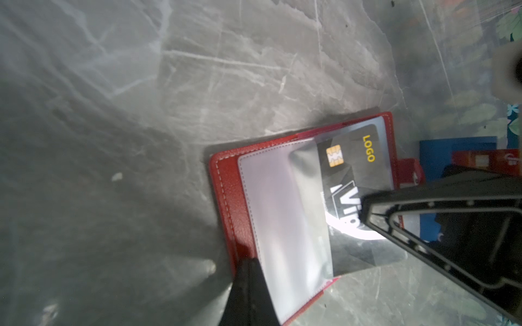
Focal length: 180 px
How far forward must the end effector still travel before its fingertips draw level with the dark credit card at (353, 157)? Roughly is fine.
~5 centimetres.
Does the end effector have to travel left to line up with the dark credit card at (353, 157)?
No.
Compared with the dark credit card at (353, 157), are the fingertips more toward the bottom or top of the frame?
Bottom.
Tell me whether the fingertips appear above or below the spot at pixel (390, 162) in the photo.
Below.
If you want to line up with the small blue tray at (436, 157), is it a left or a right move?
Right.
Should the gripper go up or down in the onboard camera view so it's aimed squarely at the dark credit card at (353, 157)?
Up.
